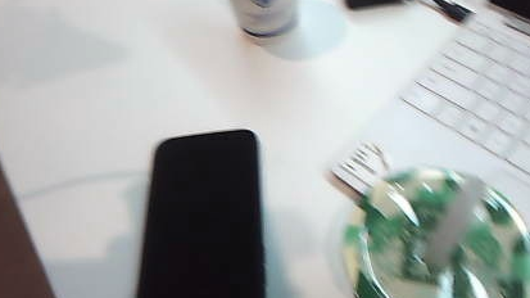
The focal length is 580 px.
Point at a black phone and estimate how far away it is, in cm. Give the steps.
Position in the image: (202, 262)
Edges: (143, 246), (262, 246)
Size in the image = 262 − 143 = 119 px
Real size ≈ 8.1 cm
Distance from the camera = focal length × real size / size in the image = 580 × 8.1 / 119 = 39.5 cm
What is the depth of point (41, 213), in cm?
42.8
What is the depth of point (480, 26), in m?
0.481
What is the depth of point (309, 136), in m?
0.443
